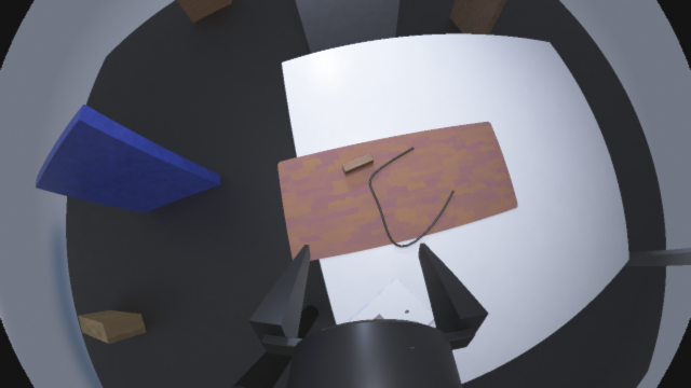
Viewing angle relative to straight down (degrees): 12 degrees
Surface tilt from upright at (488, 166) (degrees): 90 degrees
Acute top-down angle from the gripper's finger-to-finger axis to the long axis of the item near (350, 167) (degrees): 22 degrees
